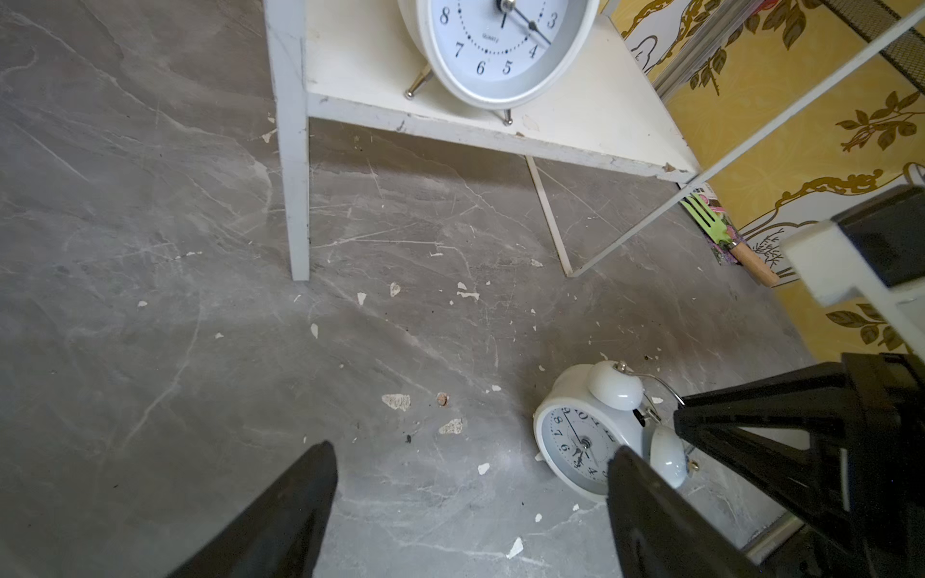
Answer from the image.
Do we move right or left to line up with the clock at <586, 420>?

right

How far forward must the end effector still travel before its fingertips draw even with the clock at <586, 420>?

approx. 102 millimeters

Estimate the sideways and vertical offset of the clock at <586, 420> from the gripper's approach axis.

87 millimeters right, 101 millimeters down

